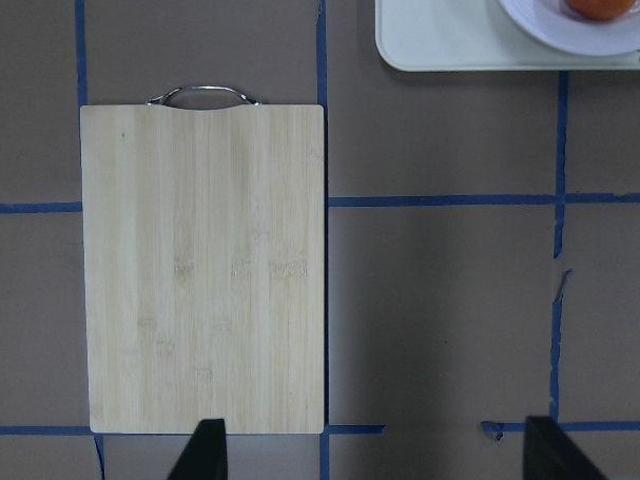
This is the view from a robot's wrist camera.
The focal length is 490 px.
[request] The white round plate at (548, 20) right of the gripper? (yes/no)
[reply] Yes.
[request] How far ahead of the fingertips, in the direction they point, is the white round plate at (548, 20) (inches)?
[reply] 12.6
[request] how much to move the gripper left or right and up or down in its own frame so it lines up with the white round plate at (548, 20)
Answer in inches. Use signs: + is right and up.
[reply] (7.3, 9.4)
